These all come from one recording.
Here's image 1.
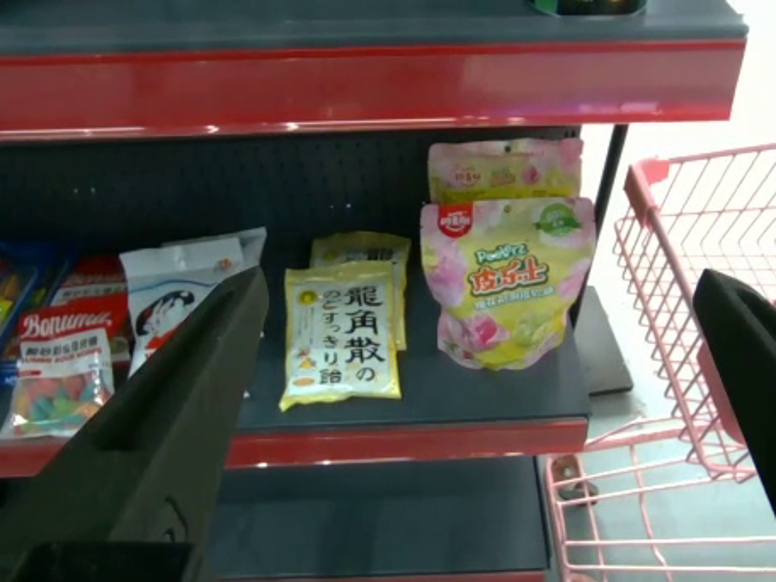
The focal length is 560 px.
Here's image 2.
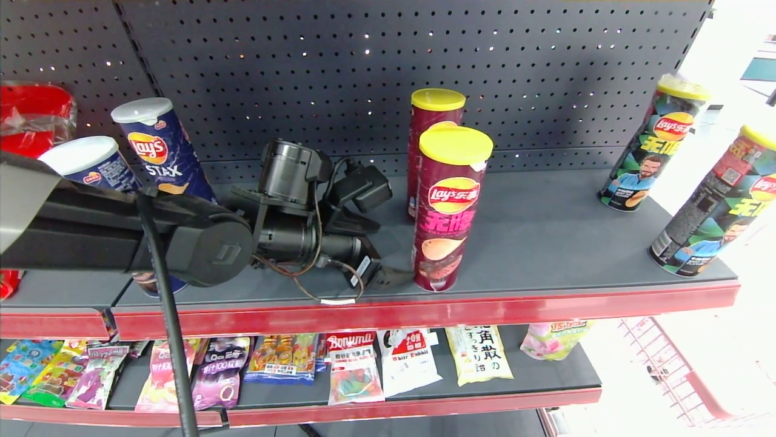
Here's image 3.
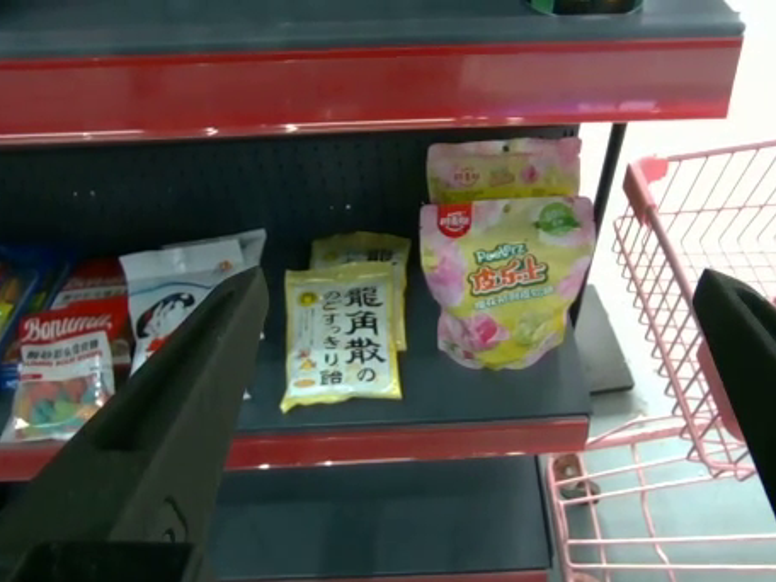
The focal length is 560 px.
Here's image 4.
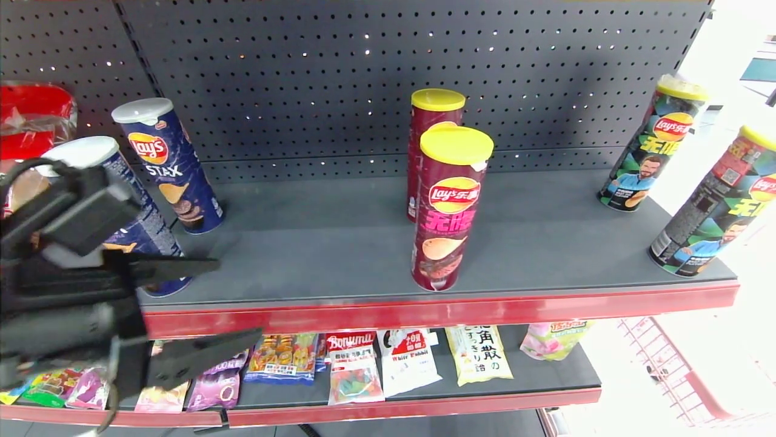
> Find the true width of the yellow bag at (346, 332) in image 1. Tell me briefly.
About 12.1 centimetres.
